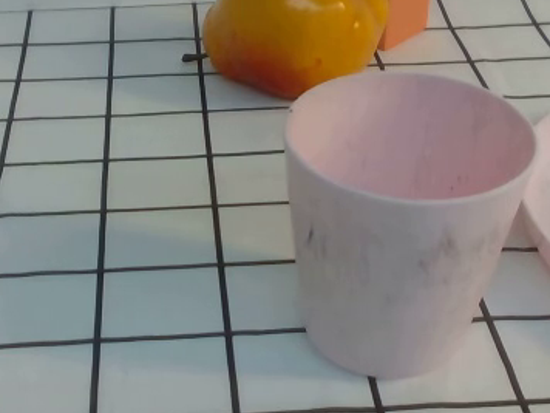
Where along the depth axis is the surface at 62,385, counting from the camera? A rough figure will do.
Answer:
Approximately 32 centimetres
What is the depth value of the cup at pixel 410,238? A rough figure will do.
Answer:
Approximately 27 centimetres
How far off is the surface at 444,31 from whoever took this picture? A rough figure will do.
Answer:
Approximately 54 centimetres
